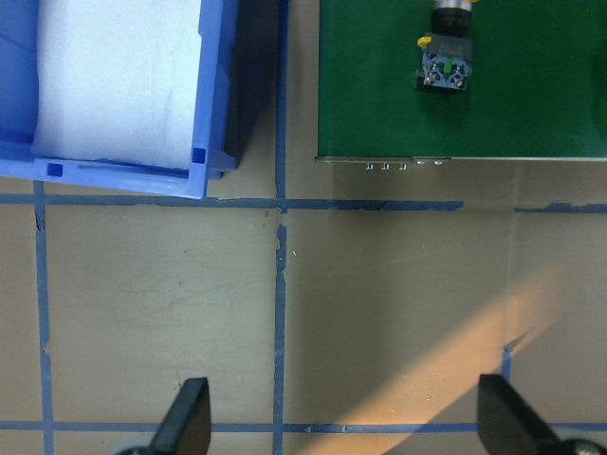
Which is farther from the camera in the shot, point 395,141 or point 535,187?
point 535,187

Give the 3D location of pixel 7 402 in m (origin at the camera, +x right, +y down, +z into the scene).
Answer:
(-0.314, 0.182, 0.459)

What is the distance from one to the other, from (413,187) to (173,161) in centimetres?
23.6

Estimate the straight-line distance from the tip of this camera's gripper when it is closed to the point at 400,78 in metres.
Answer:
0.28

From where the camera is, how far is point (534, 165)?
17.56 inches

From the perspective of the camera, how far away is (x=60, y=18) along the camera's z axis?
392mm

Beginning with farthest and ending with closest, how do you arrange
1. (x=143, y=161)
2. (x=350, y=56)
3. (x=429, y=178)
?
1. (x=429, y=178)
2. (x=143, y=161)
3. (x=350, y=56)

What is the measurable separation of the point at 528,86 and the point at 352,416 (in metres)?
0.36

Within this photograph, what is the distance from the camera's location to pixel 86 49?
0.40 metres

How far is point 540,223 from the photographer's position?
0.45m

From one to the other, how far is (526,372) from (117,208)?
1.511 ft

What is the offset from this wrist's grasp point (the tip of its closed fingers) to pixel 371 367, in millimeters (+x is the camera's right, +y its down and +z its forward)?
(56, 88, 304)

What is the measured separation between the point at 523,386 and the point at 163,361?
383 millimetres

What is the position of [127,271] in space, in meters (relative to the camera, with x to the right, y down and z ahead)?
(-0.182, 0.043, 0.448)

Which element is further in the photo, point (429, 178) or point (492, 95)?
point (429, 178)

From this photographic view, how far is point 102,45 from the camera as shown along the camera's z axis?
15.60 inches

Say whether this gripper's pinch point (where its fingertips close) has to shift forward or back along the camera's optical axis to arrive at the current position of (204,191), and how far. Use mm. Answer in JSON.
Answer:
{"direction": "forward", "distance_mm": 143}

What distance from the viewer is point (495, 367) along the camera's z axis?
46.8 centimetres

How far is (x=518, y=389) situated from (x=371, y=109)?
34.0 centimetres

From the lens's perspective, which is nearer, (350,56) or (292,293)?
(350,56)

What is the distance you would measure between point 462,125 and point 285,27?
0.20 metres

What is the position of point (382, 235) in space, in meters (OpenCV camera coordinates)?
(0.078, 0.006, 0.450)

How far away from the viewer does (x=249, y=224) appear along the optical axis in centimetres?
44.6

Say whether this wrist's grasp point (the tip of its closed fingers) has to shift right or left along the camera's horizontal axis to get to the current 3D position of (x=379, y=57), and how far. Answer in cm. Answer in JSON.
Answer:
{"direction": "right", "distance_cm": 4.8}

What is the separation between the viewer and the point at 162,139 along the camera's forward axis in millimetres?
403

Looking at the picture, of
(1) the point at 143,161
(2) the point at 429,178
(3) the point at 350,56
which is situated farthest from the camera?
(2) the point at 429,178

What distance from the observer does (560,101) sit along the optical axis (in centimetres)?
36.8
